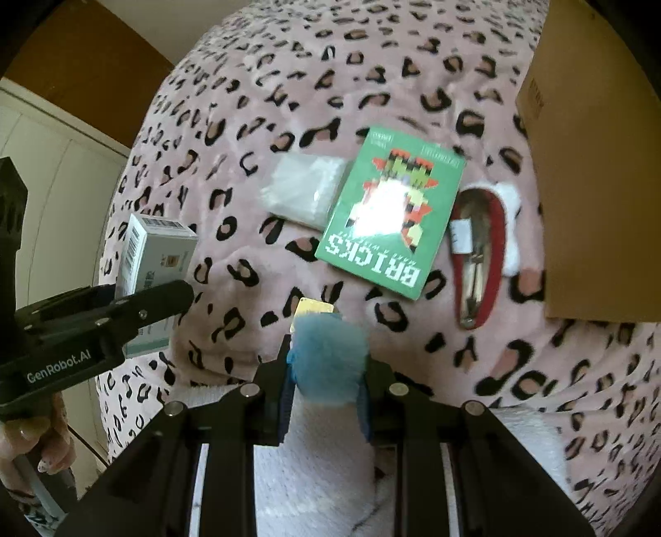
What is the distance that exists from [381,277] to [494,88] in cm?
26.7

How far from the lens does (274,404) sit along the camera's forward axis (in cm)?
7.3

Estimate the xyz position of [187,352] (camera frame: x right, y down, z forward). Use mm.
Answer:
(-165, 91, 264)

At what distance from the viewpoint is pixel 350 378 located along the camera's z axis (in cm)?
8.7

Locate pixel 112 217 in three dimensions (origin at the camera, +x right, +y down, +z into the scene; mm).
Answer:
(-433, -119, 376)

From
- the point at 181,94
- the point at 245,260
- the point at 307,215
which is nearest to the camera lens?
the point at 307,215

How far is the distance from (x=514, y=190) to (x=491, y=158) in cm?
5.3

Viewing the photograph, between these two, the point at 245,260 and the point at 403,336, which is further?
the point at 245,260

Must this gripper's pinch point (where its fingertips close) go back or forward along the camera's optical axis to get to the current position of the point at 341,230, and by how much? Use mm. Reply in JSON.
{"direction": "forward", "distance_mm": 57}

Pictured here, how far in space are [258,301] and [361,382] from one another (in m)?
0.18

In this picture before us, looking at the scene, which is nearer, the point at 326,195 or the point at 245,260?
the point at 326,195

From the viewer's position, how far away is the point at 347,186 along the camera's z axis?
0.609ft

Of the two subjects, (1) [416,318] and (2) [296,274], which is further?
(2) [296,274]

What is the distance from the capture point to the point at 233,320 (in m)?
0.25

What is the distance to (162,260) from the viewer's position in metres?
0.12

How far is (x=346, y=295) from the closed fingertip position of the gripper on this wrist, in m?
0.10

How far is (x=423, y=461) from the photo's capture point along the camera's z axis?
0.05 m

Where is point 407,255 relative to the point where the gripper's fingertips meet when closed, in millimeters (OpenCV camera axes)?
(57, -51, 44)

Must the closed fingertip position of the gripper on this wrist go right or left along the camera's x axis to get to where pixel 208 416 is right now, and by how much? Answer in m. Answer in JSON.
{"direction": "left", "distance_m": 0.038}

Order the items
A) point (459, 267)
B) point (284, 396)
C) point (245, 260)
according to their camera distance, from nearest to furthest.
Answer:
1. point (284, 396)
2. point (459, 267)
3. point (245, 260)

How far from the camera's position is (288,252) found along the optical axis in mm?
242

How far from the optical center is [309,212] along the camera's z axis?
21.4cm

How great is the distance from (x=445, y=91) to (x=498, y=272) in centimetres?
21.4

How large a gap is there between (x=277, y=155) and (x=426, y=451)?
28.6cm

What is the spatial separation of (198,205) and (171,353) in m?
0.19

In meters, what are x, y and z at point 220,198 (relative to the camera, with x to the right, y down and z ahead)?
(-0.125, -0.093, 0.278)

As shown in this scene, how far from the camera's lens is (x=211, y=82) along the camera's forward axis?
0.33m
